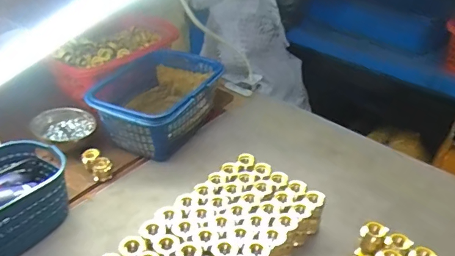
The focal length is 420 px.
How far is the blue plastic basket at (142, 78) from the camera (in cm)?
81.8
